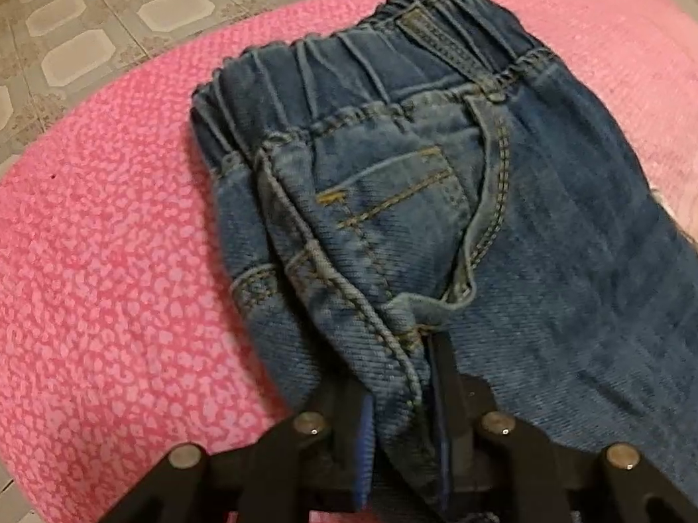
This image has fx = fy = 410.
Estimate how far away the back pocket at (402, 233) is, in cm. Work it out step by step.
Real size ≈ 4.5 cm
Endpoints: (369, 167), (435, 298)
Apparent size = √((435 - 369)² + (298 - 167)²) = 147 px
Distance from the camera = focal length · real size / apparent size = 410 · 4.5 / 147 = 12.6 cm
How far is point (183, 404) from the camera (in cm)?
11.2
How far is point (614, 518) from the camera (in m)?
0.051
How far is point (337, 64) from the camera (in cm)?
13.5
